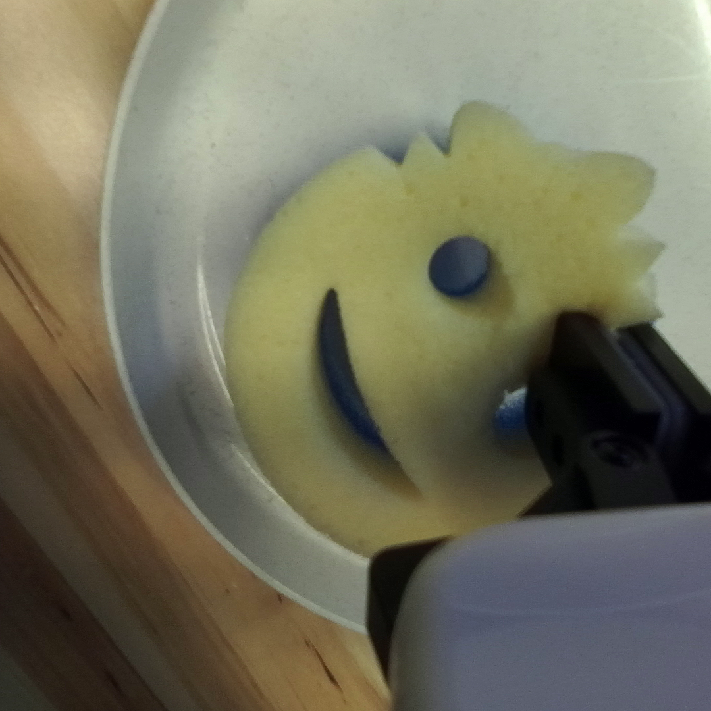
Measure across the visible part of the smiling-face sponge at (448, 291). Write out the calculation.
Real size ≈ 9.9 cm
Edges: (302, 516), (545, 143)
Size in the image = √((545 - 302)² + (516 - 143)²) = 445 px
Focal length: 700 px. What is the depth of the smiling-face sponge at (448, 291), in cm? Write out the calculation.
Distance = focal length × real size / size in the image = 700 × 9.9 / 445 = 15.6 cm
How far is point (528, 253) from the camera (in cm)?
14.8
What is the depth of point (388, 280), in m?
0.153
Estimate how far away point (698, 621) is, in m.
0.067
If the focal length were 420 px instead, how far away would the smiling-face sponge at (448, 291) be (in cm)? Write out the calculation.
Distance = focal length × real size / size in the image = 420 × 9.9 / 445 = 9.3 cm
